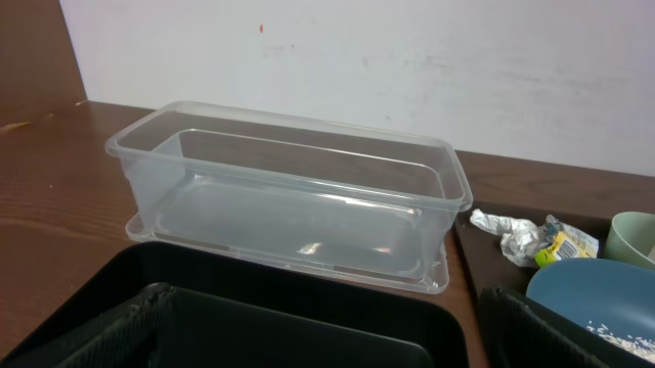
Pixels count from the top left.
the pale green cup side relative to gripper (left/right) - right
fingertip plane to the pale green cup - 190 mm
